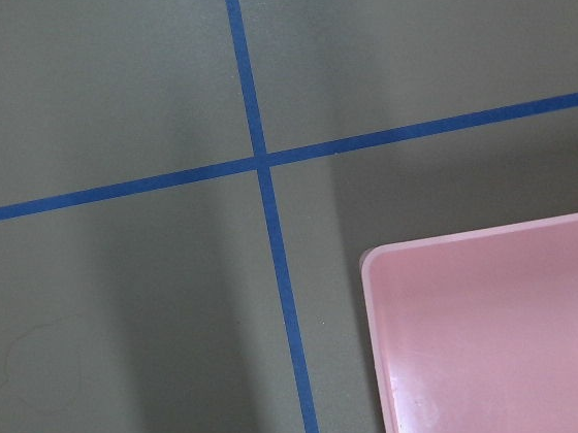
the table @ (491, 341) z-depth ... 36 centimetres.
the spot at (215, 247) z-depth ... 37 centimetres.
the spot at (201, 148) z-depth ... 37 centimetres.
